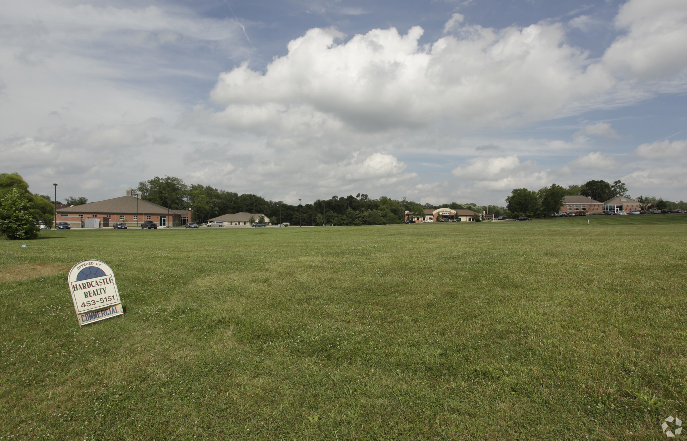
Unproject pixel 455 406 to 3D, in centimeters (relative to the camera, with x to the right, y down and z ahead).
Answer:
(153, 254, 448)

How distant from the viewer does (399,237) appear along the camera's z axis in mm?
26562

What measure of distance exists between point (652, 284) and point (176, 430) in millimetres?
10540

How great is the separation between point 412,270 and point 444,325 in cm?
463

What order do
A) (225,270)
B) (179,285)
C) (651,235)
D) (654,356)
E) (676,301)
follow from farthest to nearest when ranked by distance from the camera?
(651,235)
(225,270)
(179,285)
(676,301)
(654,356)

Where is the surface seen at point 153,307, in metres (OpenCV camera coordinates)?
(-4.88, 2.24, 8.45)

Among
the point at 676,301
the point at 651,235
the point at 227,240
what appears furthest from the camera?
the point at 227,240

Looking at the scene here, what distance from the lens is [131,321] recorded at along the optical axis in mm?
7668

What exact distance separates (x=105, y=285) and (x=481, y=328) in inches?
339

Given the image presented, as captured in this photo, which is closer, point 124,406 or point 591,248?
point 124,406

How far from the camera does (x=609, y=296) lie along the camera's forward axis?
7504 millimetres

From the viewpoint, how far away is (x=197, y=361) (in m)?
5.90

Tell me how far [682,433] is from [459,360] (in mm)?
2647

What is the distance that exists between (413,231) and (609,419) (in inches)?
1328

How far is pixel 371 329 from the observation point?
22.9 ft

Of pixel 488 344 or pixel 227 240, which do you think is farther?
pixel 227 240

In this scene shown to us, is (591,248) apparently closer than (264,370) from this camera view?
No

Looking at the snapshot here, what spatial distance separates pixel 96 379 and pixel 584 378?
7.56 m

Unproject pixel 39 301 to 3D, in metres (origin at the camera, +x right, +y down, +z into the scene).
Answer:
(-7.88, 2.09, 8.52)

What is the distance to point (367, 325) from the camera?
23.6ft

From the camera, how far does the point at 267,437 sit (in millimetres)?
4137

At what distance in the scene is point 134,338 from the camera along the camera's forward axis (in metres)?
6.79

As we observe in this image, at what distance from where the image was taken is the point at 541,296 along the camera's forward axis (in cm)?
802
